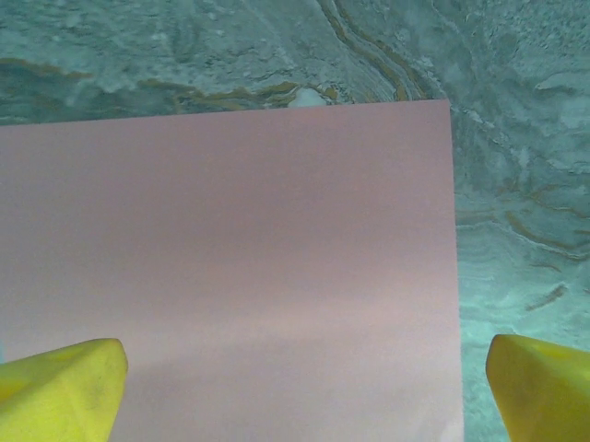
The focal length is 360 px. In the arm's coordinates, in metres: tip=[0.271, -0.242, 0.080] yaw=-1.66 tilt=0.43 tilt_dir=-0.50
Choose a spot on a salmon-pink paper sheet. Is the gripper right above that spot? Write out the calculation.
Salmon-pink paper sheet: pixel (265, 255)
Going straight down, the gripper lands at: (277, 294)
Error right in the picture ≈ -0.005 m
Error up in the picture ≈ 0.018 m
Picture right, in the arm's axes = (cos(yaw), sin(yaw)) = (cos(-1.66), sin(-1.66)) = (-0.089, -0.996)
Picture up, in the arm's axes = (-sin(yaw), cos(yaw)) = (0.996, -0.089)
Move = error right × picture right + error up × picture up = -0.005 × (-0.089, -0.996) + 0.018 × (0.996, -0.089) = (0.018, 0.003) m
Goal = tip + move = (0.271, -0.242) + (0.018, 0.003) = (0.289, -0.239) m
Length of the move = √(0.018² + 0.003²) = 0.018 m
Lined up (within 0.02 m)? 0.018 < 0.02, so yes
